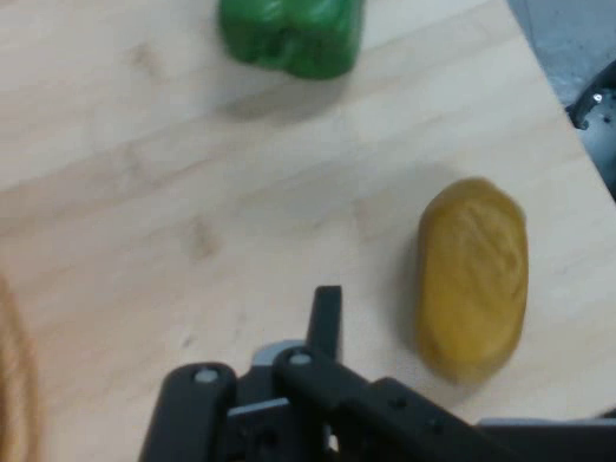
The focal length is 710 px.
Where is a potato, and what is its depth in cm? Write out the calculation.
Position in the image: (472, 278)
Endpoints: (470, 383), (474, 178)
Apparent size = sqrt((474 - 470)**2 + (383 - 178)**2) = 205 px
Physical size ~ 9.1 cm
Distance from the camera = focal length * physical size / apparent size = 710 * 9.1 / 205 = 31.5 cm
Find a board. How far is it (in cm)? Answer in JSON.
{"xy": [142, 203], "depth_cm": 35.0}
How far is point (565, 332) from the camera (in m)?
0.35
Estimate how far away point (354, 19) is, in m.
0.33
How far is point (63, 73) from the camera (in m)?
0.36
